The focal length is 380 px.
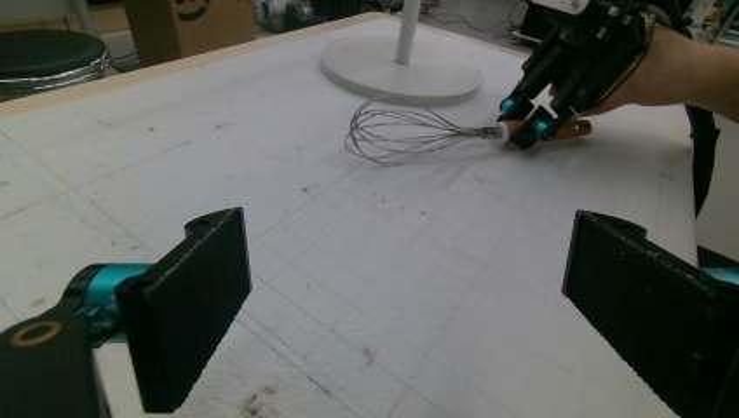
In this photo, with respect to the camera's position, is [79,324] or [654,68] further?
[654,68]

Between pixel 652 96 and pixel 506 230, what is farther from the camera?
pixel 652 96

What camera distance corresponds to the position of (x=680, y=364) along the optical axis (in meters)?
0.064

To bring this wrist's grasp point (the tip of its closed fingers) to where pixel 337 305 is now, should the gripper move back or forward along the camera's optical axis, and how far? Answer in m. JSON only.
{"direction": "forward", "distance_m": 0.095}

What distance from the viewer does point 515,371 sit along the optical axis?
19.1 centimetres

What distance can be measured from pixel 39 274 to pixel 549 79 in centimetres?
41.8

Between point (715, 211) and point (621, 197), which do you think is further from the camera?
point (715, 211)

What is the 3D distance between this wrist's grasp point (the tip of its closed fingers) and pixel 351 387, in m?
0.099

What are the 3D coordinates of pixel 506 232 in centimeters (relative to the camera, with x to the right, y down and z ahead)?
(9.9, 1.7, 27.4)

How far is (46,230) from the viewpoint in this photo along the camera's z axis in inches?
8.83

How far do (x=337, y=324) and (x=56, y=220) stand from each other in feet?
0.614

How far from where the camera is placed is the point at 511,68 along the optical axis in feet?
1.849

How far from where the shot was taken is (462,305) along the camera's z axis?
0.719 feet

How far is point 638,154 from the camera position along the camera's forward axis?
0.396 m

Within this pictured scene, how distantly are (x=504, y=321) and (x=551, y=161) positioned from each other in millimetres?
210

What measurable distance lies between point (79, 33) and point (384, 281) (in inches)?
49.03

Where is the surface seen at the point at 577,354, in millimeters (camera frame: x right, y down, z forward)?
(113, 79, 203)

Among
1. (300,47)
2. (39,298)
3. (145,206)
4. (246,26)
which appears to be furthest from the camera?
(246,26)

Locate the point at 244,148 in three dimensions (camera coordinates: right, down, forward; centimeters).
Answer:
(-10.4, -5.0, 31.6)

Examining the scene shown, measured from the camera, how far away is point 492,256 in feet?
0.828

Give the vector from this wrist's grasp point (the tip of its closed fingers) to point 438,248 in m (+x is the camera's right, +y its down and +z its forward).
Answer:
(0.036, 0.019, 0.139)

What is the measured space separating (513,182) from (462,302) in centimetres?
14.8

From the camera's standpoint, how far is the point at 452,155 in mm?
348

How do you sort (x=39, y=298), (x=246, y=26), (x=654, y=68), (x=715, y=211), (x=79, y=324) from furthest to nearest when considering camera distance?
1. (x=246, y=26)
2. (x=715, y=211)
3. (x=654, y=68)
4. (x=39, y=298)
5. (x=79, y=324)

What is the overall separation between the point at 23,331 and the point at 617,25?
0.388 metres

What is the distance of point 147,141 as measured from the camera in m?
0.308

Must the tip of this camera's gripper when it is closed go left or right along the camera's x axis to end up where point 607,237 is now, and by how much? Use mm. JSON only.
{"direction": "right", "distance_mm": 43}
